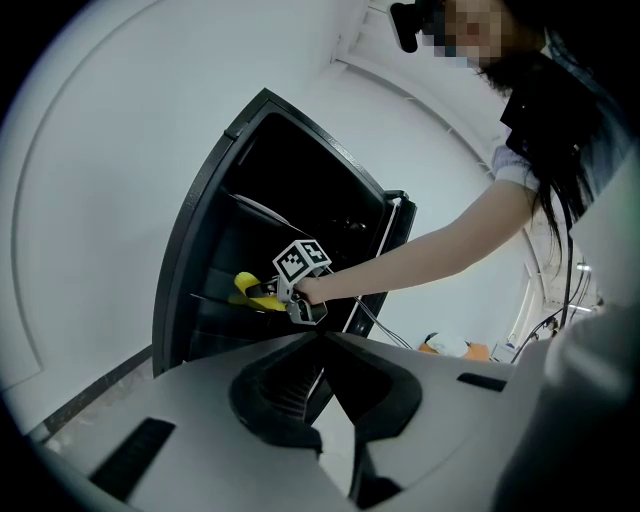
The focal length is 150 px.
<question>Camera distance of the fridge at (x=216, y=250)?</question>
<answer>That's 43.1 centimeters.</answer>
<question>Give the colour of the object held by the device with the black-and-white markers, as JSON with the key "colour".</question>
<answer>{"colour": "yellow"}</answer>
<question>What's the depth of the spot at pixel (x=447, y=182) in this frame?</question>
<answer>I'd say 107.7 centimeters.</answer>
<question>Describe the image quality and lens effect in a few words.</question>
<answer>Wide fisheye distortion, dark corners, slightly soft</answer>
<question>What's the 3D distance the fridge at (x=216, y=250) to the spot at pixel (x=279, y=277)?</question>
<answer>Roughly 30.0 centimeters in a straight line.</answer>
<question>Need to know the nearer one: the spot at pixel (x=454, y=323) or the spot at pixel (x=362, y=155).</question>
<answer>The spot at pixel (x=362, y=155) is closer.</answer>
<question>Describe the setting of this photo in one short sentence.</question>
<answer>It is an indoor room with plain white walls and a black appliance standing open.</answer>
